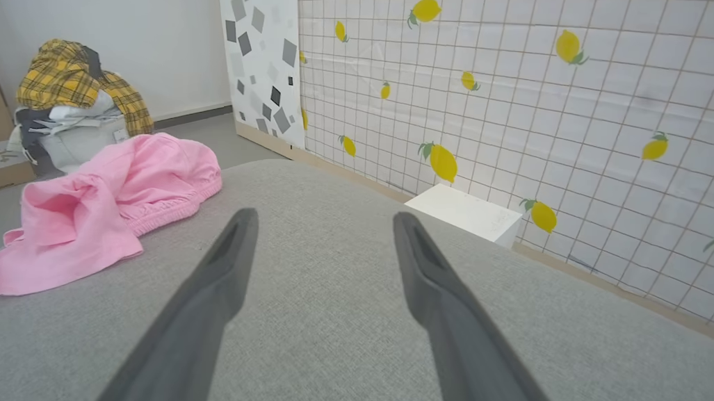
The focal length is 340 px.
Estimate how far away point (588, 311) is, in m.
0.263
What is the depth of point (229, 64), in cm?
149.1
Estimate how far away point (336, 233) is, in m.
0.356
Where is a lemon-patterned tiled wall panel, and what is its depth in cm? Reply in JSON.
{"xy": [529, 112], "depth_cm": 69.0}
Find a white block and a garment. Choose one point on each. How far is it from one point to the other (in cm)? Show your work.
White block: pixel (466, 214), depth ≈ 78.0 cm
Garment: pixel (105, 207), depth ≈ 32.1 cm
Offset across the image ≈ 54.4 cm
Depth offset = 78.0 − 32.1 = 45.9 cm
Distance = √(offset across the image² + depth offset²) = √(54.4² + 45.9²) = 71.2 cm
